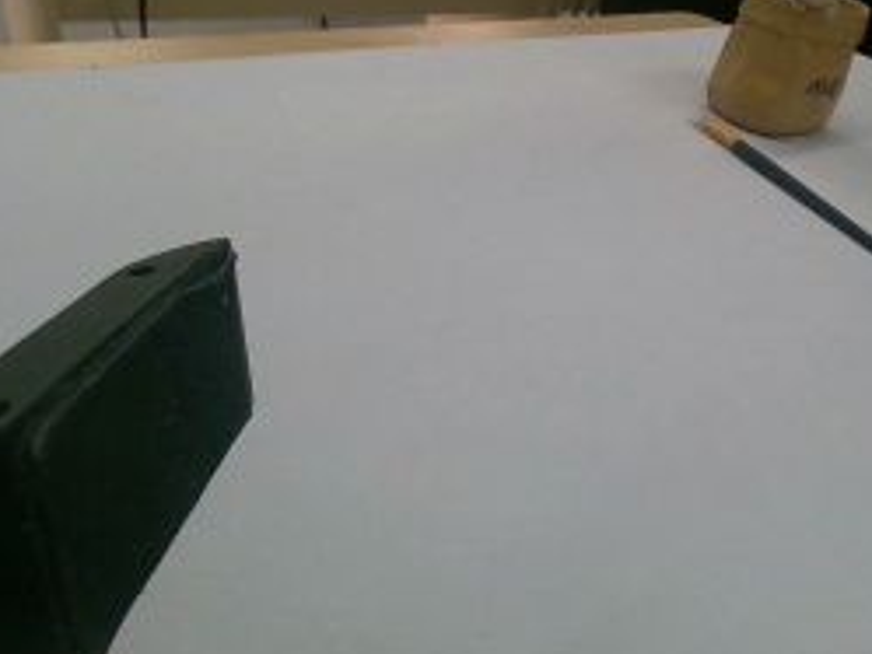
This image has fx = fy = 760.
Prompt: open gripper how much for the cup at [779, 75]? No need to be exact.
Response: 7 cm.

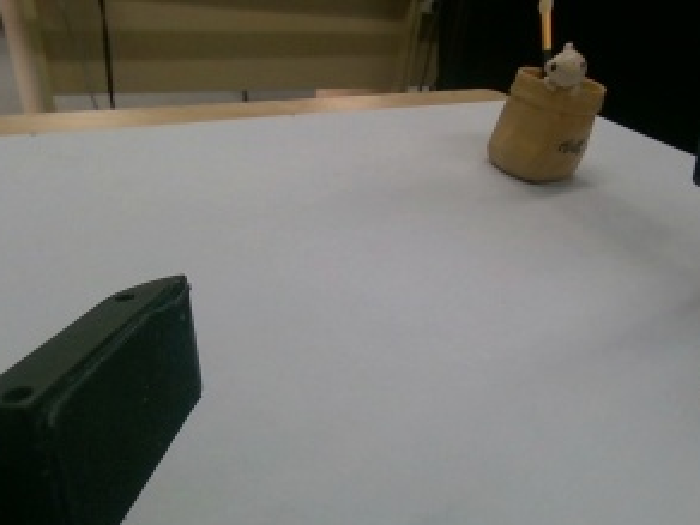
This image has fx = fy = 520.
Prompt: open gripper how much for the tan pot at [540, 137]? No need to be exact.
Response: 7 cm.

